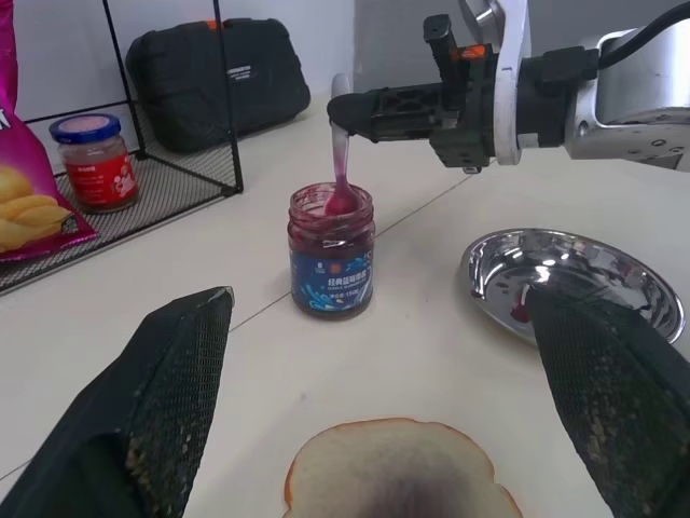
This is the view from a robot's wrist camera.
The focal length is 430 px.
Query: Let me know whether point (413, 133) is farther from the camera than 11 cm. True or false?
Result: True
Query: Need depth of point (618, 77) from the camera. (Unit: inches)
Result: ~7.7 in
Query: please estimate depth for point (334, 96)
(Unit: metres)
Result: ~0.281 m
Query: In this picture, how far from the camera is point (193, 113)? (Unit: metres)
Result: ~0.516 m
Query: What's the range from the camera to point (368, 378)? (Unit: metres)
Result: ~0.249 m
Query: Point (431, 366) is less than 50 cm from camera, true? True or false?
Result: True
